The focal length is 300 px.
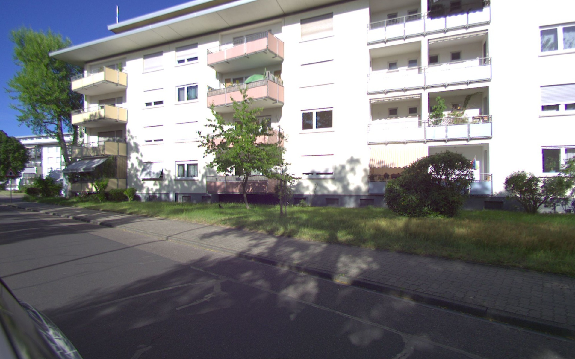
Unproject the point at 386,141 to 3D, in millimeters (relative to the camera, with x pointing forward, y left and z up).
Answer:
(16215, -5621, 1928)

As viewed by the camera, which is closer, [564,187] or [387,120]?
[564,187]

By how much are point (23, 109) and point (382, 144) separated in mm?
28124

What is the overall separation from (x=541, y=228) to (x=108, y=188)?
2500 cm

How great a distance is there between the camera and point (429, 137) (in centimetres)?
1544

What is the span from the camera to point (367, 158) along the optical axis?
660 inches

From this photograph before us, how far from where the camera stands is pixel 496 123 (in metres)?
14.5

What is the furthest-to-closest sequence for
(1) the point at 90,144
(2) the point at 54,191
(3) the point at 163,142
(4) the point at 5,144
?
(4) the point at 5,144, (2) the point at 54,191, (1) the point at 90,144, (3) the point at 163,142

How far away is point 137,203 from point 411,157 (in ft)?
57.9

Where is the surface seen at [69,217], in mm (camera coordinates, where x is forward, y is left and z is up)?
(14594, 10405, -1872)

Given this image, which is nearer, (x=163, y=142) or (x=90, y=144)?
(x=163, y=142)

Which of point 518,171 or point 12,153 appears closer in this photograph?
point 518,171

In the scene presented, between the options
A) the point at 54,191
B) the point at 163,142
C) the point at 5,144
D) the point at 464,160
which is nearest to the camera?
the point at 464,160

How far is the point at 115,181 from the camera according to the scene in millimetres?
23198

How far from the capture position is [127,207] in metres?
17.9

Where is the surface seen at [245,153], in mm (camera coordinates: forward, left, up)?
(13848, 1762, 1129)

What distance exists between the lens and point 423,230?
23.5 ft

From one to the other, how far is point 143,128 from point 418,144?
19.8 meters

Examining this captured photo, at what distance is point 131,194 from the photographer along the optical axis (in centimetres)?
2126

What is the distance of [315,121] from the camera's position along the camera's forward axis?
73.4 feet

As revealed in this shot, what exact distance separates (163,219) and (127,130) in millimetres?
14790

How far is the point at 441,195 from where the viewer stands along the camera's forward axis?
431 inches

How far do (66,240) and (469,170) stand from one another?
12.8 metres
